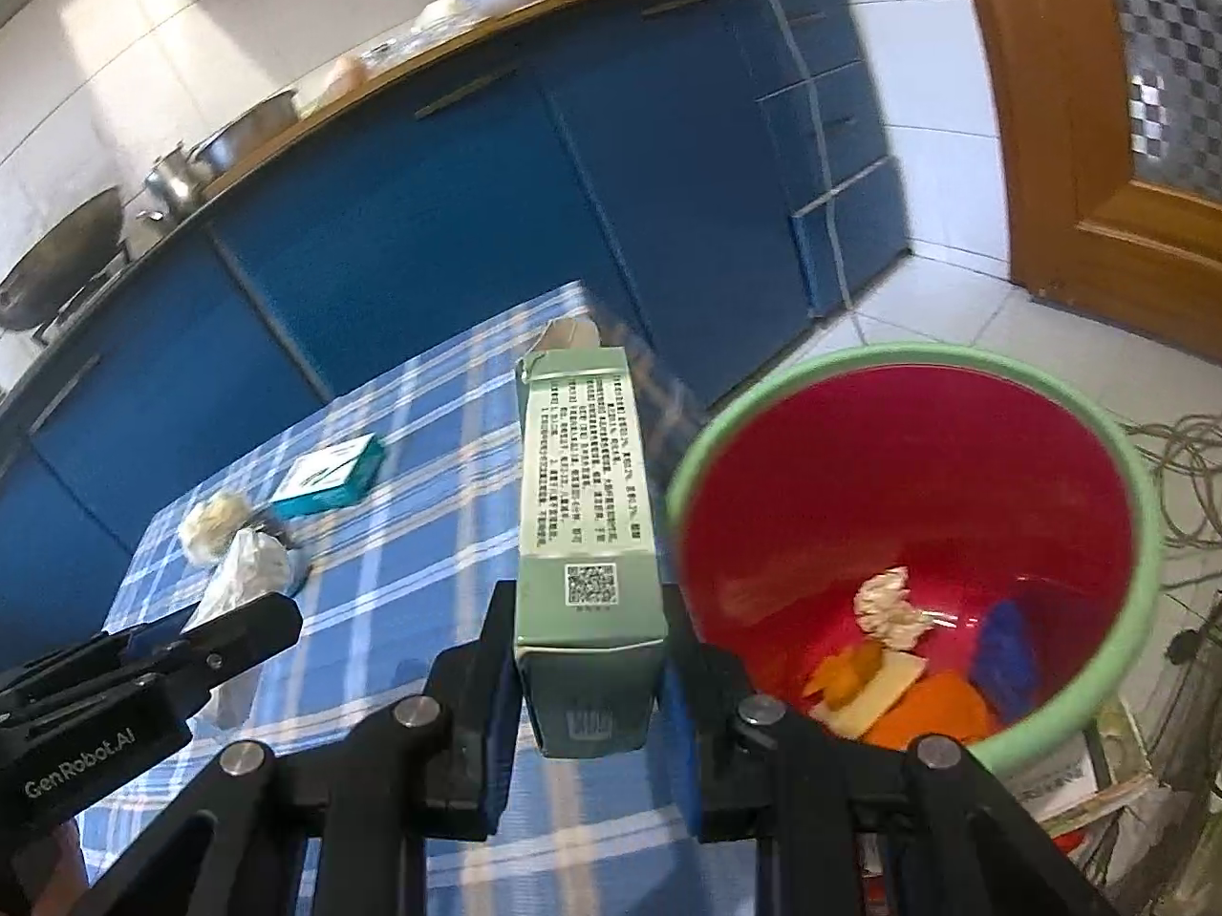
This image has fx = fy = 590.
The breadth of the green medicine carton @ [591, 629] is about 2.3 centimetres.
